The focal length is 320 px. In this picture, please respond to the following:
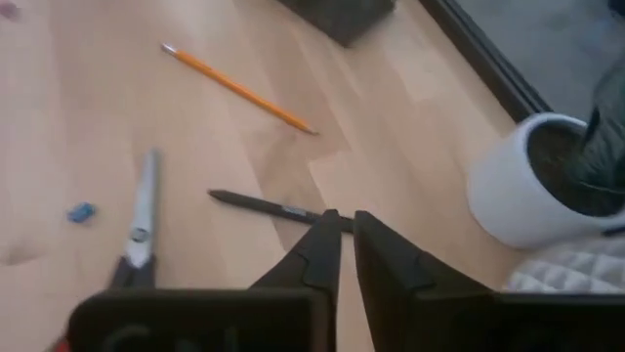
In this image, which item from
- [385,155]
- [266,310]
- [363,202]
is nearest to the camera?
[266,310]

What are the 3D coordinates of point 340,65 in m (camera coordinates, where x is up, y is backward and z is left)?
(0.123, -0.356, -0.032)

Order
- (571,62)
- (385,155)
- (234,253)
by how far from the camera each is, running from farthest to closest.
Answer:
(571,62), (385,155), (234,253)

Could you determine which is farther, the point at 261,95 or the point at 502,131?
the point at 502,131

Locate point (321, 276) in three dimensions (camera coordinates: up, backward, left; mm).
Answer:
(-20, -62, -2)

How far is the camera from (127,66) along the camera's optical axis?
31.3cm

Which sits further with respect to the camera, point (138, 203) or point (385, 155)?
point (385, 155)

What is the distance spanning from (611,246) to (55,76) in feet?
1.483

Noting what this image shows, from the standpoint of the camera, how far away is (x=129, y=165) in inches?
10.51

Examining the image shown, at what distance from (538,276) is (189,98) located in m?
0.328

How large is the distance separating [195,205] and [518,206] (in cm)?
26.6

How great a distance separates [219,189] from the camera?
0.883ft

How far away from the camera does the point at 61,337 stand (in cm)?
20.7

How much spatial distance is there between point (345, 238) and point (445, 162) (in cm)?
26.0

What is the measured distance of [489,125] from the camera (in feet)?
1.144

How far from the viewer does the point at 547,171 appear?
0.247 meters

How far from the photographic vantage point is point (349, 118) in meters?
0.324

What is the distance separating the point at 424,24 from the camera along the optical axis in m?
0.410

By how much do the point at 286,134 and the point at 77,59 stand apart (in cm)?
21.7

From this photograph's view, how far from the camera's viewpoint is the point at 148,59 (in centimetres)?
32.0

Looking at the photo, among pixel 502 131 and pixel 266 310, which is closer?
pixel 266 310

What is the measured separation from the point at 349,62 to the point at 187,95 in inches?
7.04

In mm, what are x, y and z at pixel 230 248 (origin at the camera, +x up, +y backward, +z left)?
(-57, -250, 63)
